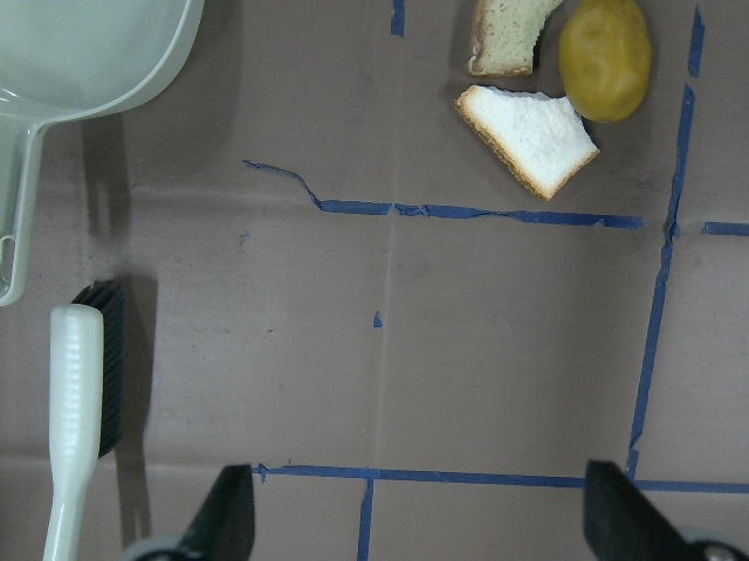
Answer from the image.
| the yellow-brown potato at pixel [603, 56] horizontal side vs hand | Right |
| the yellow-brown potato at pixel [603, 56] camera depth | 15 inches |
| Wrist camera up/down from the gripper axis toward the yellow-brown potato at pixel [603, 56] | Up |
